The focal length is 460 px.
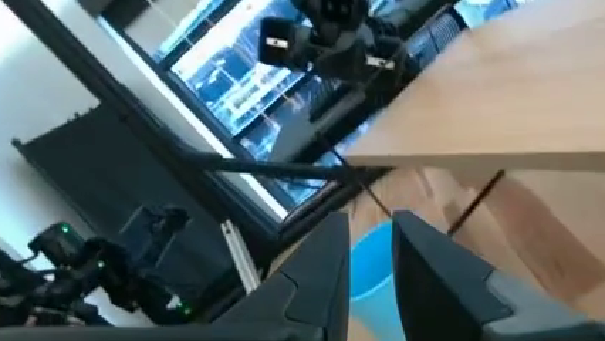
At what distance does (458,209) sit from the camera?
0.51 meters

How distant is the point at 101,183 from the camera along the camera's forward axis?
3.36 meters

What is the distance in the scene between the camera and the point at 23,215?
3071 mm

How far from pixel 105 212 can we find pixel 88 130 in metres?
0.60

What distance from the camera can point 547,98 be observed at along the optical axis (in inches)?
8.99

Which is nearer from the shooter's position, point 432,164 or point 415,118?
point 432,164

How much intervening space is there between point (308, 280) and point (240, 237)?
757mm

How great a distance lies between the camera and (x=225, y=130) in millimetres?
3710

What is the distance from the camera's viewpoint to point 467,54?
391mm

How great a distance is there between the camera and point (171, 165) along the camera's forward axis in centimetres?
79.9

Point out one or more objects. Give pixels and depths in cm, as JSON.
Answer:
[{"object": "blue mug", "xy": [368, 263], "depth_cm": 40.0}]

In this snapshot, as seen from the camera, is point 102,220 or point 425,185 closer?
point 425,185

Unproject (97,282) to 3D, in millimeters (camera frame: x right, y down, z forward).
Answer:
(-355, 193, 830)

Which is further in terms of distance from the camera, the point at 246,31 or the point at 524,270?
the point at 246,31

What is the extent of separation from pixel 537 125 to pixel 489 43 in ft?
0.60

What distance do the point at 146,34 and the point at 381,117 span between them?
377.0cm

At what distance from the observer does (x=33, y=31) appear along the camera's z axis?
746mm

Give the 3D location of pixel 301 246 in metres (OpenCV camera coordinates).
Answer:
(0.000, 0.014, 0.085)
